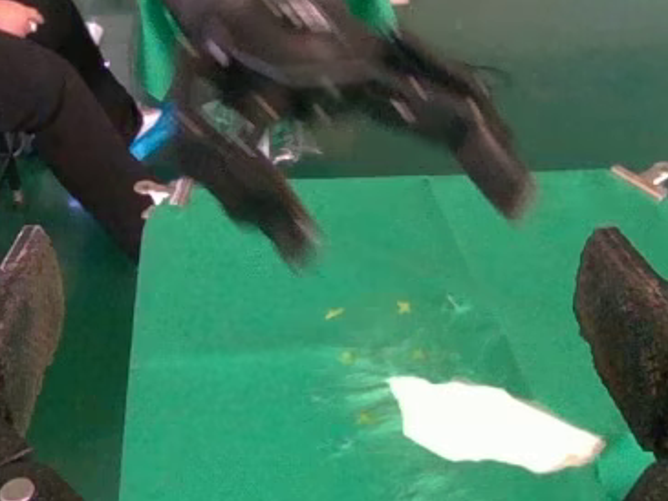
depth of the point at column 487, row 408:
67.1 centimeters
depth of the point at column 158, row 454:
61.8 centimeters
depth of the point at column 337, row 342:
72.3 centimeters
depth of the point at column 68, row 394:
158.1 centimeters
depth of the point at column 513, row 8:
323.6 centimeters
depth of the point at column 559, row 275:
81.2 centimeters
